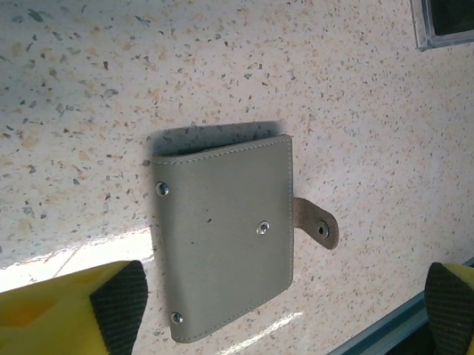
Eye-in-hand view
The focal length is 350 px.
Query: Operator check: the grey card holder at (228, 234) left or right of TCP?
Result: For the grey card holder at (228, 234), it's left.
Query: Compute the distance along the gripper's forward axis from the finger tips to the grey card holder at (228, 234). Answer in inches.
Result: I'd say 3.1 inches.
